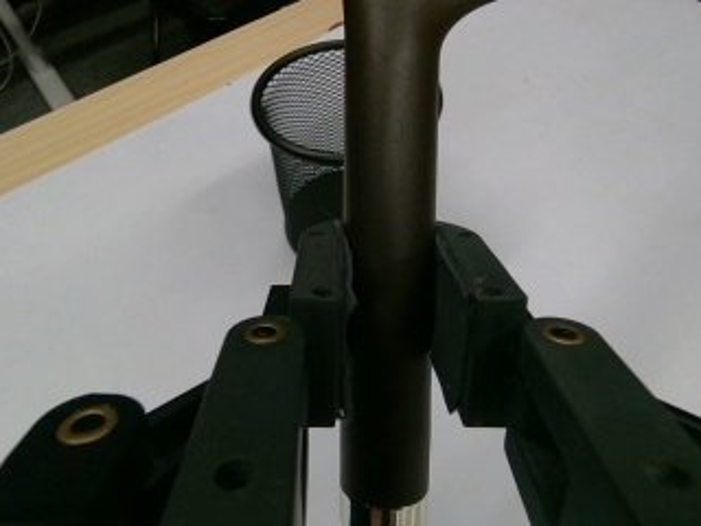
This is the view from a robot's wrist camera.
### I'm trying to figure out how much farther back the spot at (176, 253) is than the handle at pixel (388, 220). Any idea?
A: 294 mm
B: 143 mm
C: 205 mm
C: 205 mm

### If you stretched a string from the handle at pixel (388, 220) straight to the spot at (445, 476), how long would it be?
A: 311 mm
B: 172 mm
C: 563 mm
B: 172 mm

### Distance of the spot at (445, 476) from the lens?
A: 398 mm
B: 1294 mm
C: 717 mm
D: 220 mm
D: 220 mm

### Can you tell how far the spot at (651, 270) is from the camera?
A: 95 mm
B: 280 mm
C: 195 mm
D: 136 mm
B: 280 mm

